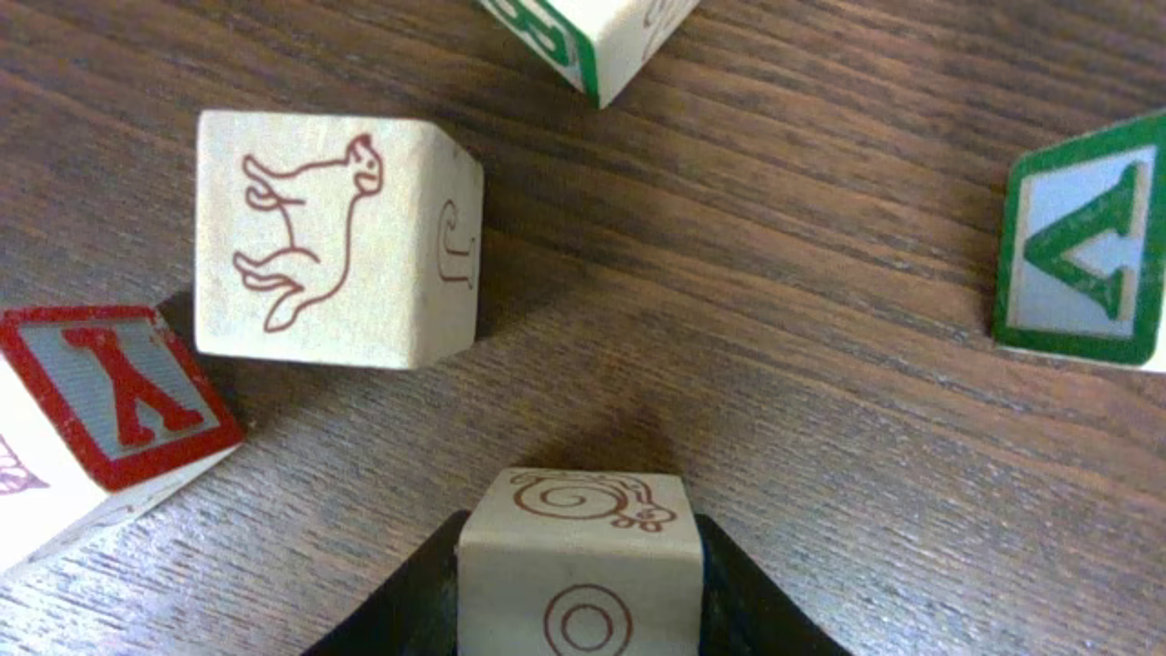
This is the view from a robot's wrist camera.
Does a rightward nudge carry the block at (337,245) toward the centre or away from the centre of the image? toward the centre
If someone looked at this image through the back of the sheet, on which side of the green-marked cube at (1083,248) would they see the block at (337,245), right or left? right
